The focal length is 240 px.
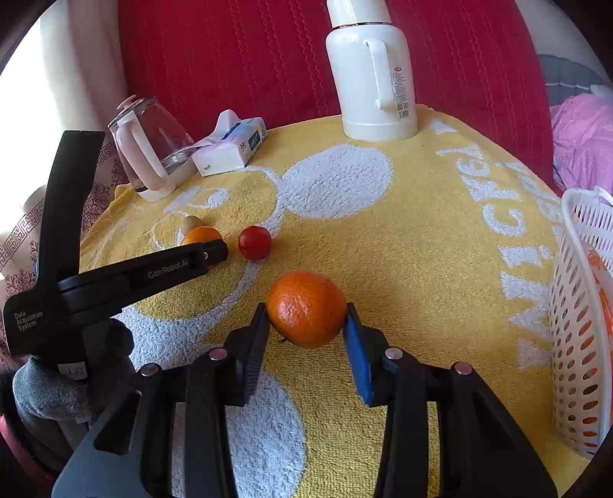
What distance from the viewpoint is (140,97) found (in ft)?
2.110

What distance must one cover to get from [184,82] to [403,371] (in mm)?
974

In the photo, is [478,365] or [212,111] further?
[212,111]

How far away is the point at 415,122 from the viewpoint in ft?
0.981

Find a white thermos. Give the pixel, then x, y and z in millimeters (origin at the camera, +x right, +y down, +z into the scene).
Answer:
(370,77), at (88, -228, 238)

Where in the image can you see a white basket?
(575, 326)

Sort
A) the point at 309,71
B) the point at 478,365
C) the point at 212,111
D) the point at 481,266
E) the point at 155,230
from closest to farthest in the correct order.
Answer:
the point at 478,365 < the point at 481,266 < the point at 155,230 < the point at 309,71 < the point at 212,111

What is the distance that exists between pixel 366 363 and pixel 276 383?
7.4 centimetres

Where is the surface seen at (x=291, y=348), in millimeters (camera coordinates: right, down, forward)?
(-7, 59, 137)

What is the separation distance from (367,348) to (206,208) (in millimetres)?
253

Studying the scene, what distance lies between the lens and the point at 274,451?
0.304 feet

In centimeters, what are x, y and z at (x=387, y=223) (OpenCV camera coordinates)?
(7.0, -2.3, 18.8)

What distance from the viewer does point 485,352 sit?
0.318 ft

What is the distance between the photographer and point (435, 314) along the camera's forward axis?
0.410ft

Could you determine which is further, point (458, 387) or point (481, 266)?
point (481, 266)

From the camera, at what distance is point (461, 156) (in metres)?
0.233

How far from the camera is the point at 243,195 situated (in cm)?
26.8

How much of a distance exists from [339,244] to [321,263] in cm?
2.2

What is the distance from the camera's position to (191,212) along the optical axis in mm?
274
